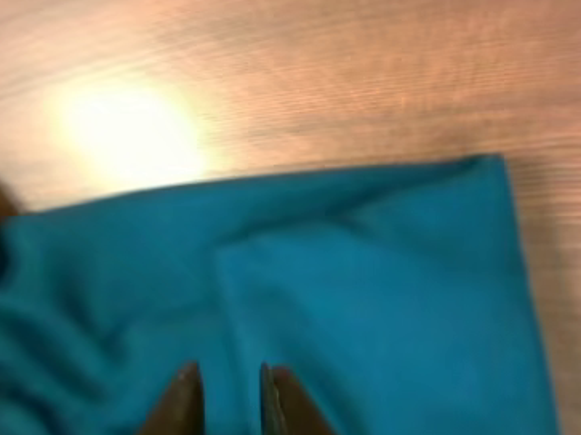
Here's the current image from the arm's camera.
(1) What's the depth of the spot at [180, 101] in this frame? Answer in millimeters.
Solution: roughly 275 millimeters
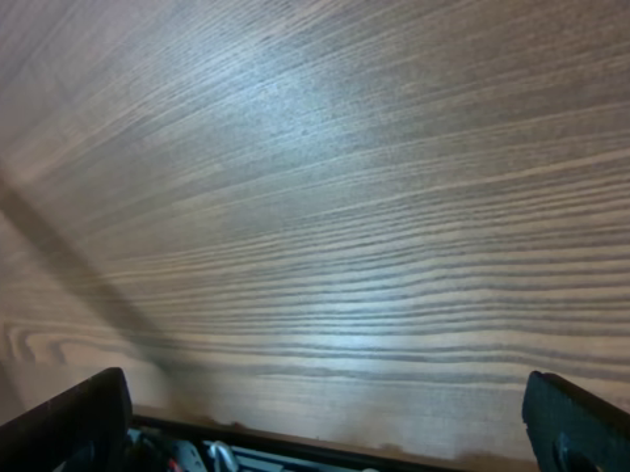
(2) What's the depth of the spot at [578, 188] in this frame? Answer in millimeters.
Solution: roughly 218 millimeters
